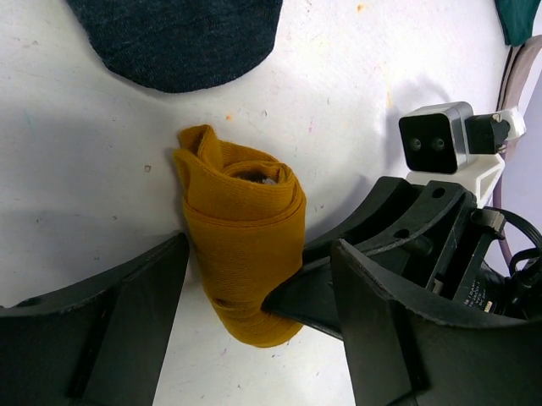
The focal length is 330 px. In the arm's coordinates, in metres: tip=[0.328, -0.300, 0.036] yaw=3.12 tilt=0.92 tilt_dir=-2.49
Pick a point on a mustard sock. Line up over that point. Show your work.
Mustard sock: at (246, 220)
Spot straight below the gripper: (221, 226)
Error right in the image: about -0.010 m, ignoring height (the point only appears right of the landing spot because of the viewpoint)
Error up in the image: about 0.017 m
Image right, in the arm's axes = (cos(yaw), sin(yaw)) = (cos(3.12), sin(3.12)) = (-1.000, 0.022)
Image up, in the arm's axes = (-sin(yaw), cos(yaw)) = (-0.022, -1.000)
Move = error right * image right + error up * image up = -0.010 * (-1.000, 0.022) + 0.017 * (-0.022, -1.000) = (0.010, -0.017) m
Goal = tip + move = (0.328, -0.300) + (0.010, -0.017) = (0.338, -0.317) m
Length of the move = sqrt(0.010^2 + (-0.017)^2) = 0.01972 m
Already lined up (within 0.02 m)? 0.01972 < 0.02, so yes
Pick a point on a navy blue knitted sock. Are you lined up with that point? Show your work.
Navy blue knitted sock: at (170, 46)
Spot straight below the gripper: (221, 226)
Error right in the image: about -0.027 m
Error up in the image: about 0.080 m
Image right, in the arm's axes = (cos(yaw), sin(yaw)) = (cos(3.12), sin(3.12)) = (-1.000, 0.022)
Image up, in the arm's axes = (-sin(yaw), cos(yaw)) = (-0.022, -1.000)
Move = error right * image right + error up * image up = -0.027 * (-1.000, 0.022) + 0.080 * (-0.022, -1.000) = (0.025, -0.081) m
Goal = tip + move = (0.328, -0.300) + (0.025, -0.081) = (0.353, -0.381) m
Length of the move = sqrt(0.025^2 + (-0.081)^2) = 0.085 m
Lined up (within 0.02 m)? 0.085 >= 0.02, so no
